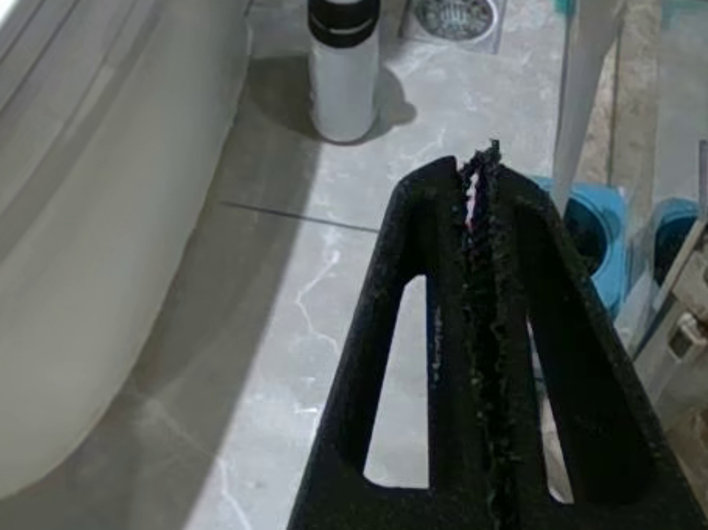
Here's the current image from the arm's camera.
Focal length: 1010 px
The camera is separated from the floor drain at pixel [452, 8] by 1.005 m.
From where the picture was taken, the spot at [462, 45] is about 0.979 m away.
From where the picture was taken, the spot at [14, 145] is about 0.432 m away.
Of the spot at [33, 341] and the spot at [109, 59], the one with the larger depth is the spot at [33, 341].
